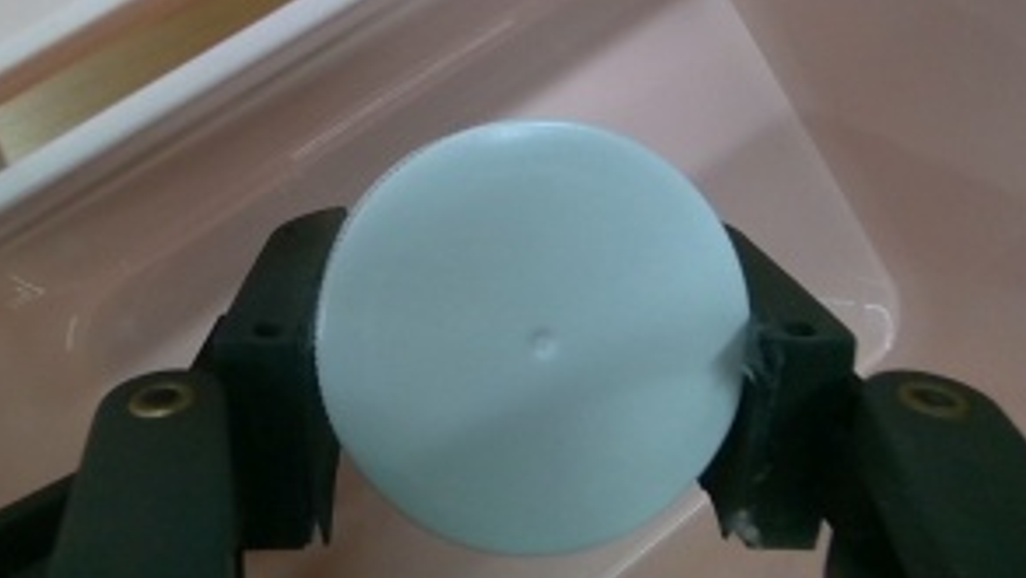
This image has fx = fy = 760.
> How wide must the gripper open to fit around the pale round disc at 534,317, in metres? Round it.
Around 0.04 metres, I'd say.
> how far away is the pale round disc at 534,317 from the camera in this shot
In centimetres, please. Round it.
Its depth is about 8 centimetres.
